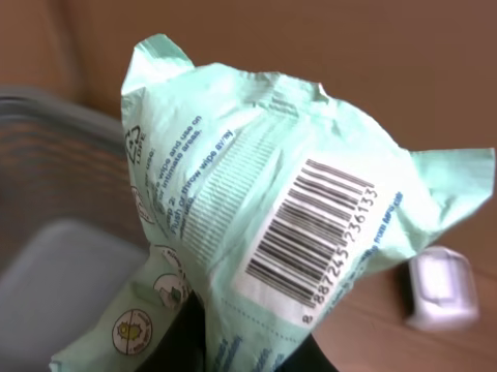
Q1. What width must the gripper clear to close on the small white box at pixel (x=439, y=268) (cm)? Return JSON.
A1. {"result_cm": 10.2}

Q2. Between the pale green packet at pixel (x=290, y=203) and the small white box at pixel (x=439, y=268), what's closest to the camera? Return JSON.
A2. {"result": "pale green packet"}

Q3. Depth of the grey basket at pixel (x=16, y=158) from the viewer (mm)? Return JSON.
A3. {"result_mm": 470}

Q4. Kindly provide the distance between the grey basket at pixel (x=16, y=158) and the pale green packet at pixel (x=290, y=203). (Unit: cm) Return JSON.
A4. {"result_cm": 51.6}

